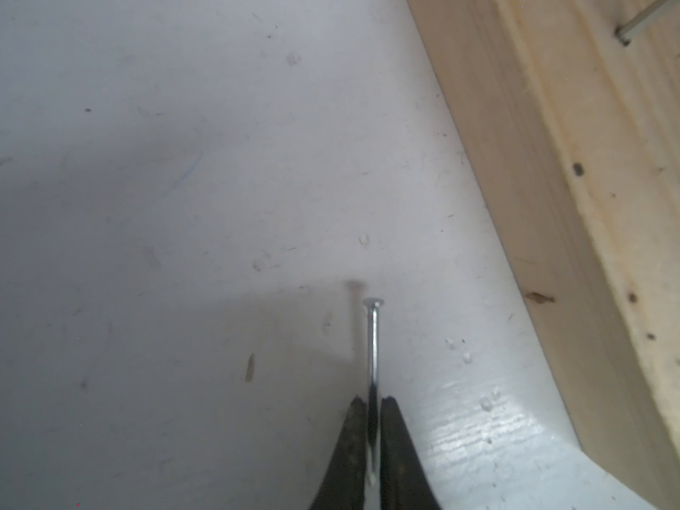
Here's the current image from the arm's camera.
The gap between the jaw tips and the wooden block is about 10.3 centimeters.
